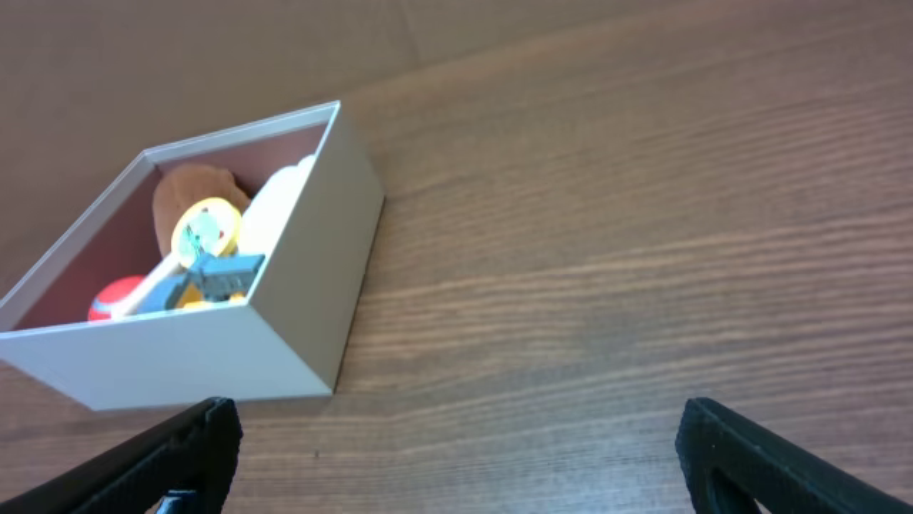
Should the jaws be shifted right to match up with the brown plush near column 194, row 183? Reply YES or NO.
NO
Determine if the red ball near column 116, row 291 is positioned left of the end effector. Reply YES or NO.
YES
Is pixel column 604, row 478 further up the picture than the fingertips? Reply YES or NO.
NO
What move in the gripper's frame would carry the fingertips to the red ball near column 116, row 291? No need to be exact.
left: 23 cm / down: 8 cm / forward: 20 cm
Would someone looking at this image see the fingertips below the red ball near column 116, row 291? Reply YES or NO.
YES
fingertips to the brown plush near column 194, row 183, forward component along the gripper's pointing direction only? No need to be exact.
27 cm
